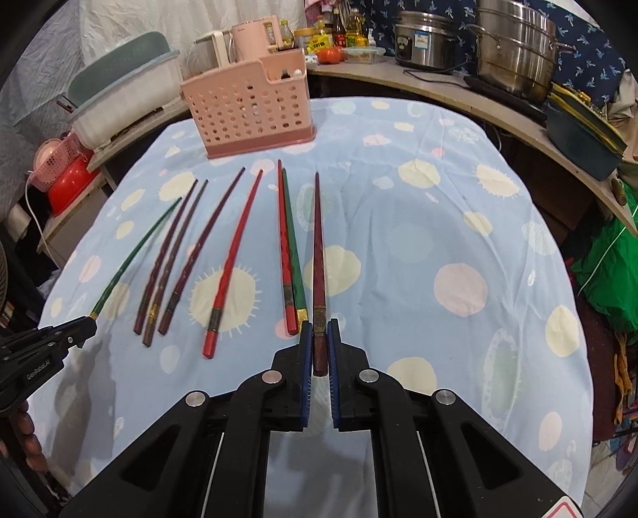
Which of the holder seen at <249, 109> or the dark red chopstick seen at <318, 255> is the shorter distance from the camera? The dark red chopstick.
Which object lies further away from the lens, the spot at pixel <362, 306> or the spot at pixel <510, 191>? The spot at pixel <510, 191>.
How far back from the lens is the spot at pixel <446, 211>? Approx. 220 millimeters.
What's the straight distance from the dark red chopstick seen at <318, 255> over to the holder seen at <249, 109>? Approx. 258 millimeters.
